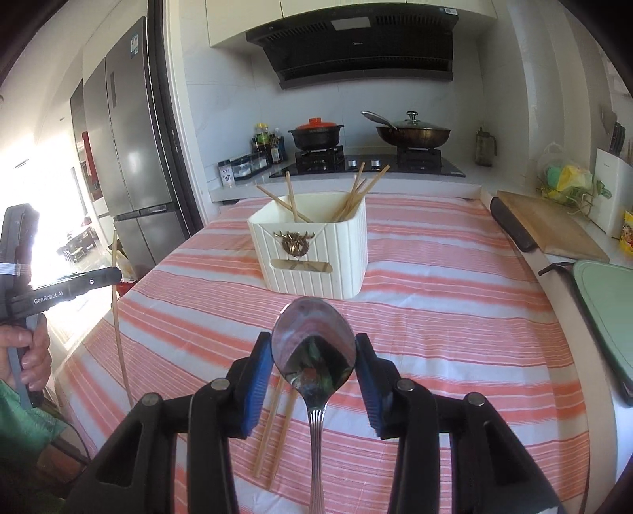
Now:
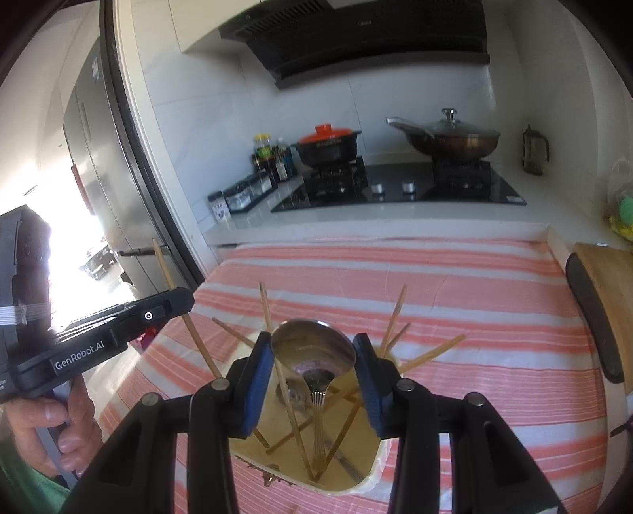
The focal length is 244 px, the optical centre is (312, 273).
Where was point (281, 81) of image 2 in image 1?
[284, 82]
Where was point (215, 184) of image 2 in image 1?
[224, 155]
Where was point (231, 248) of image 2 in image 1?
[230, 204]
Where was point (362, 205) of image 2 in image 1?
[339, 173]
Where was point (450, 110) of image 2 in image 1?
[413, 112]
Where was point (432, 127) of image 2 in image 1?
[397, 123]
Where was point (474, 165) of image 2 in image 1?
[429, 153]
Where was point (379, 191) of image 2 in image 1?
[353, 165]
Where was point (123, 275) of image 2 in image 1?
[112, 244]
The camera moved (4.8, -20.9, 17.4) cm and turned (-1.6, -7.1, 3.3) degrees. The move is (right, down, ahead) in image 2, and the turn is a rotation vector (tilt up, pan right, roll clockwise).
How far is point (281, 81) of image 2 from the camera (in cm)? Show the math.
Same point in image 1: (284, 82)
Lens distortion: too large to triangulate
Depth ≈ 77.2 cm
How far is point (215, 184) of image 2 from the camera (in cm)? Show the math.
Same point in image 1: (224, 155)
Lens distortion: too large to triangulate
Depth ≈ 82.0 cm
